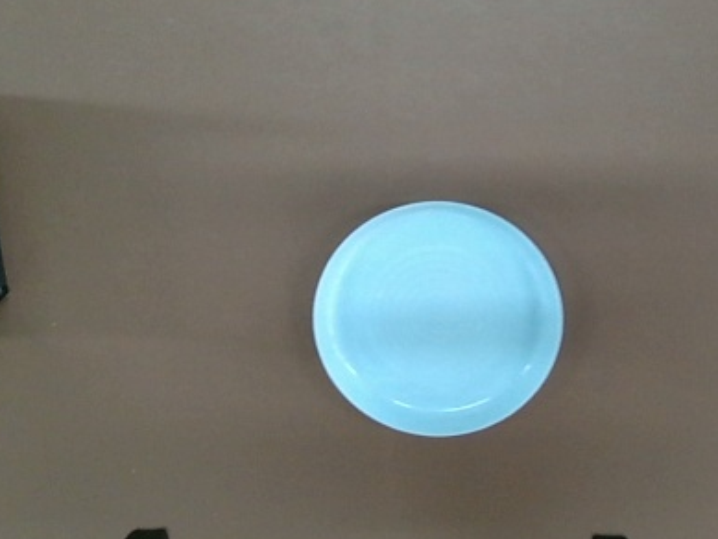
| the point at x=652, y=519 distance to camera (mm) | 565 |
| the point at x=456, y=131 camera depth (mm) | 509 |
| camera depth of the point at x=331, y=52 (mm) | 507 |
| point-to-point distance the point at x=652, y=519–the point at x=231, y=126 (mm) | 458 |
| the point at x=235, y=189 depth estimate (mm) | 542 |
| distance between the point at x=342, y=344 and the point at x=331, y=52 (mm) | 216 |
| true distance the point at x=235, y=189 to the point at x=550, y=442 (mm) | 316 |
